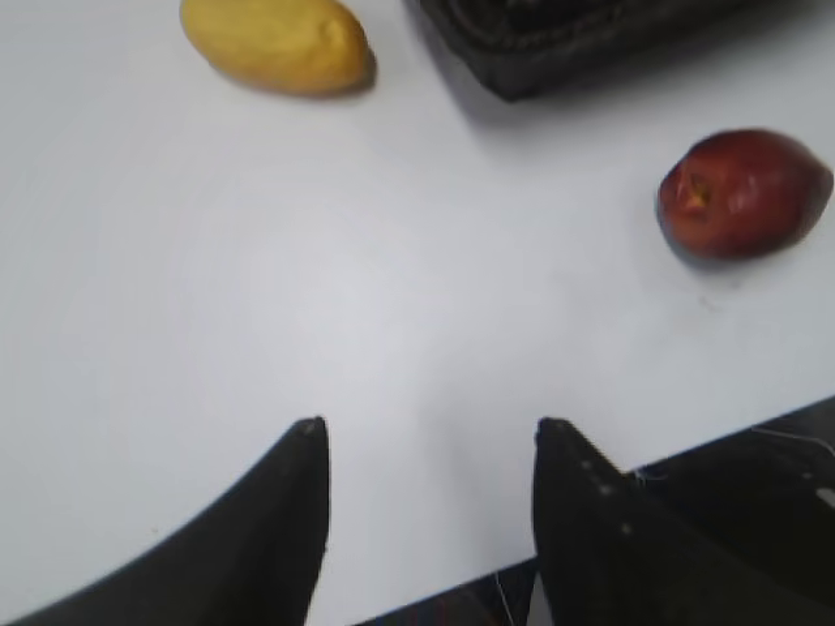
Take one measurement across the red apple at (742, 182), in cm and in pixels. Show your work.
Real size ~ 6.8 cm
Edge pixels: (734, 131), (754, 256)
Apparent size = sqrt((754 - 734)**2 + (256 - 131)**2) = 127 px
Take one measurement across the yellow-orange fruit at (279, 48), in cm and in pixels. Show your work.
Real size ~ 11.0 cm
Edge pixels: (196, 48), (371, 48)
Apparent size = 371 - 196 = 175 px
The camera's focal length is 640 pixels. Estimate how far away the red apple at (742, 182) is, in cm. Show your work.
Distance from the camera = focal length * real size / apparent size = 640 * 6.8 / 127 = 34.3 cm
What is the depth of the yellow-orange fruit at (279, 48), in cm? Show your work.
Distance from the camera = focal length * real size / apparent size = 640 * 11.0 / 175 = 40.2 cm
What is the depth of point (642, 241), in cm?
39.8
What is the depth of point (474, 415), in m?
0.381
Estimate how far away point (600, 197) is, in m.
0.405
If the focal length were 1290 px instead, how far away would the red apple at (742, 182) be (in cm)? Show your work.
Distance from the camera = focal length * real size / apparent size = 1290 * 6.8 / 127 = 69.1 cm
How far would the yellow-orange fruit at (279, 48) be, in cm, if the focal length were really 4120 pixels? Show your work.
Distance from the camera = focal length * real size / apparent size = 4120 * 11.0 / 175 = 259.0 cm
